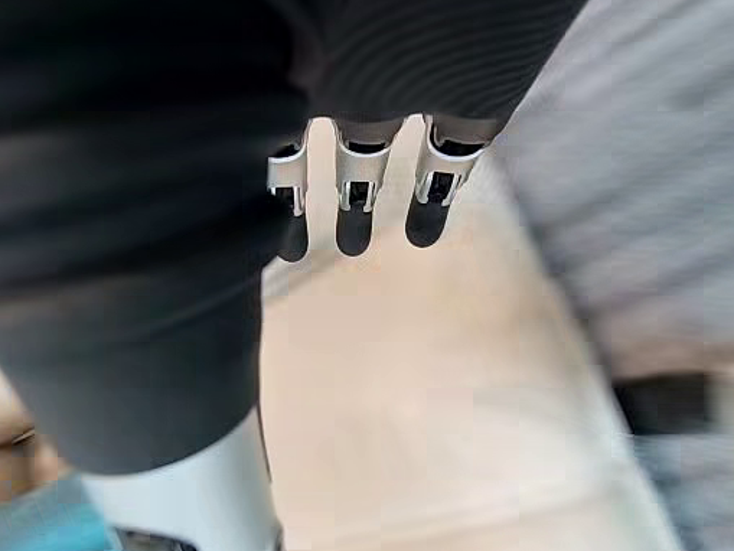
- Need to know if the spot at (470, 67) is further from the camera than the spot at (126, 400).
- Yes.
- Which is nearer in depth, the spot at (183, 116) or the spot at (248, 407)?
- The spot at (183, 116).
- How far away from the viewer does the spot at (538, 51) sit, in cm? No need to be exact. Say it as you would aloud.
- Nine centimetres.
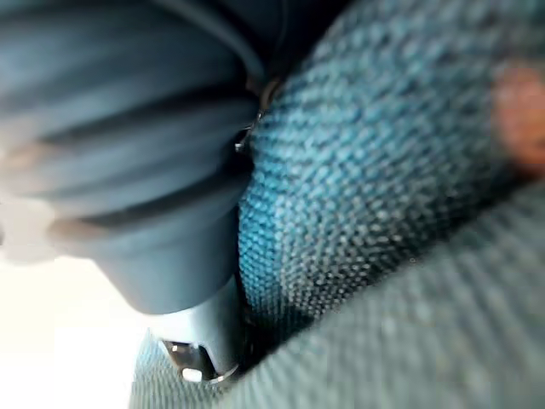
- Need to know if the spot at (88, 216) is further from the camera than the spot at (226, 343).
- No.
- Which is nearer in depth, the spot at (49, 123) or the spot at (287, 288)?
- The spot at (49, 123).
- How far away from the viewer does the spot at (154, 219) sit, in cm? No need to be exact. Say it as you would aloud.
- Five centimetres.
